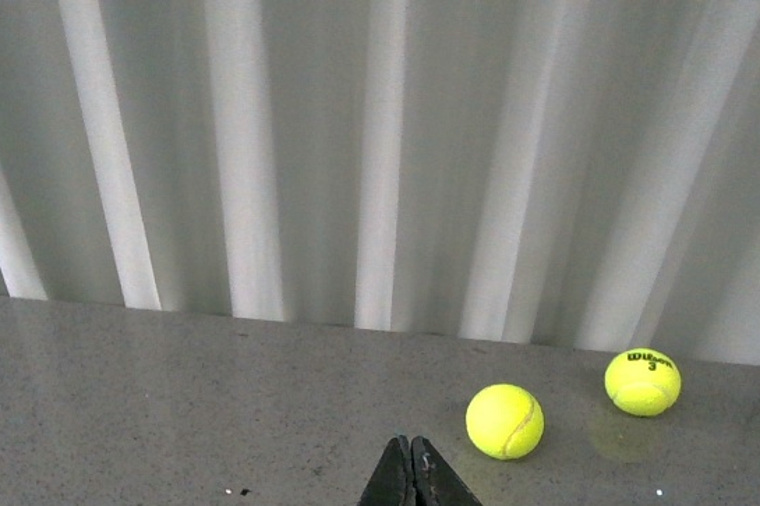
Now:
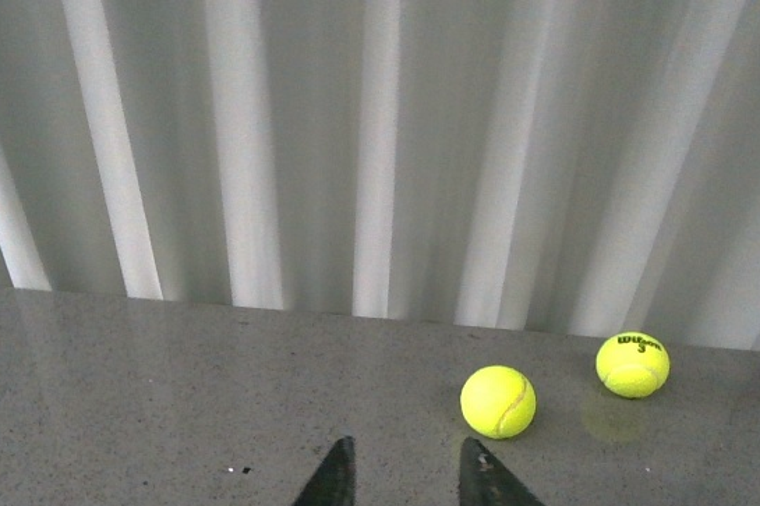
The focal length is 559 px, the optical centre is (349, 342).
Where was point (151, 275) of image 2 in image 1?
[149, 285]
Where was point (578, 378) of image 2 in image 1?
[586, 395]
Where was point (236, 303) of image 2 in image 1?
[236, 314]
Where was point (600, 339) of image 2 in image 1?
[609, 354]
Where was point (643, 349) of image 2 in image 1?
[654, 366]
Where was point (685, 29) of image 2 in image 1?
[699, 39]
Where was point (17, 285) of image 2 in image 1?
[13, 294]
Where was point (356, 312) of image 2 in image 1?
[358, 325]
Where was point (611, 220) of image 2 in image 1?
[620, 233]
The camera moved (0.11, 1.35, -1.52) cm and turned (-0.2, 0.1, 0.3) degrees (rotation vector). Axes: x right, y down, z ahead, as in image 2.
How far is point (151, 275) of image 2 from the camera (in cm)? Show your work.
Same point in image 1: (149, 285)
Lens distortion: small
Without the rotation = (149, 285) rotated by (0.2, -0.1, -0.3) degrees = (148, 284)
Parallax in y = 284 - 275 = 9 px, too small to triangulate
Depth by eye ~ 72.0 cm
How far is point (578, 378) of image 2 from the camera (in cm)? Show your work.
Same point in image 1: (586, 395)
Lens distortion: small
Without the rotation = (586, 395) rotated by (0.2, -0.1, -0.3) degrees = (585, 392)
Parallax in y = 392 - 378 = 14 px
Pixels from centre = 392 - 342 = 50 px
Depth = (focal length * move down - pixels from centre * move ahead) / parallax = (559 * 1.35 - 50 * (-1.52)) / 14 = (754.65 - (-76)) / 14 = 830.65 / 14 = 59.3 cm
